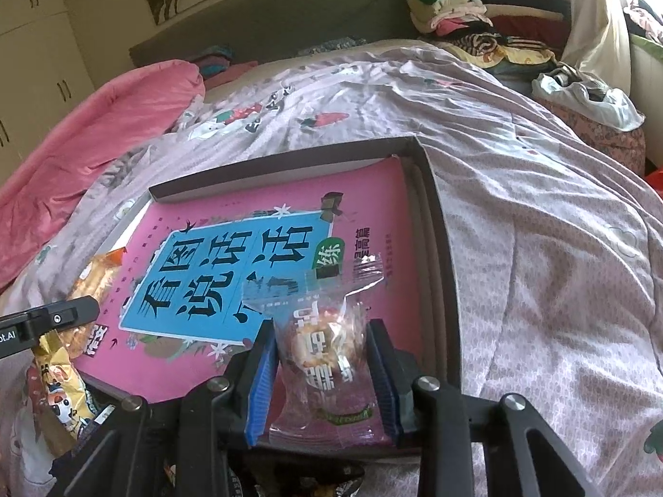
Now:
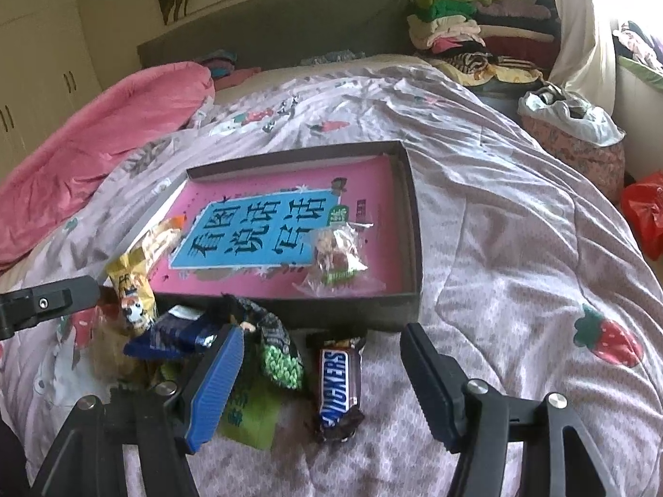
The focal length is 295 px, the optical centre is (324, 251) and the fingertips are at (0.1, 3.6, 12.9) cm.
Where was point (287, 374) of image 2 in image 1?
out of view
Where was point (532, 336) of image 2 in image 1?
[601, 462]
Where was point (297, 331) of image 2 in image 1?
[262, 458]
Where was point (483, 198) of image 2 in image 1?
[536, 223]
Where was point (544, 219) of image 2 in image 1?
[617, 255]
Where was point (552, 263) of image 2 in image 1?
[626, 322]
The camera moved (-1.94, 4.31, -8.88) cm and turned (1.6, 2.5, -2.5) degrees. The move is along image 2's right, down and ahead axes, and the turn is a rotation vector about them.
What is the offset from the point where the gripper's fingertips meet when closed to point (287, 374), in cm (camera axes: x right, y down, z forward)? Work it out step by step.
Same point in image 1: out of view, so can't triangulate
Depth ≈ 15.6 cm
Right of the camera ≈ -2.1 cm
Down from the camera ≈ 6.9 cm
From the fingertips = (right, down, depth) − fingertips = (-2.1, 6.9, 15.6) − (0.1, 3.6, 12.9) = (-2.2, 3.3, 2.7) cm
Is that point where the fingertips would close? no
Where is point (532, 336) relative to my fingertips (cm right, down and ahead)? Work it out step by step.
Same point in image 1: (601, 462)
Lens distortion: too large to triangulate
Depth ≈ 14.7 cm
Right of the camera ≈ 13.2 cm
Down from the camera ≈ 5.4 cm
From the fingertips = (right, down, depth) − fingertips = (13.2, 5.4, 14.7) − (0.1, 3.6, 12.9) = (13.1, 1.8, 1.8) cm
Is that point where the fingertips would close? no
